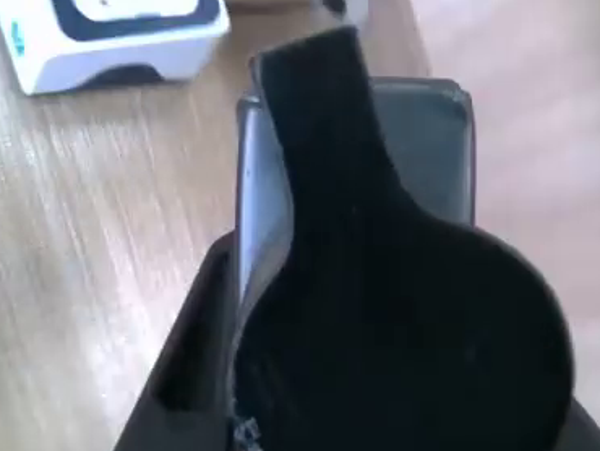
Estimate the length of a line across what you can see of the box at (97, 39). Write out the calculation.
Actual size ~ 11.9 cm
Opposite edges: (4, 39), (218, 39)
Size in the image = 218 - 4 = 214 px
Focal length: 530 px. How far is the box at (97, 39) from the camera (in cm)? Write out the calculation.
Depth = focal length * actual size / size in the image = 530 * 11.9 / 214 = 29.5 cm
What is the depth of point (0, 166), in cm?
29.8
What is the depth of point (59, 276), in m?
0.309
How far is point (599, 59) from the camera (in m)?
0.368
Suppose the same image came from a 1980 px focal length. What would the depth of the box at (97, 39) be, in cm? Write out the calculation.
Depth = focal length * actual size / size in the image = 1980 * 11.9 / 214 = 110.1 cm
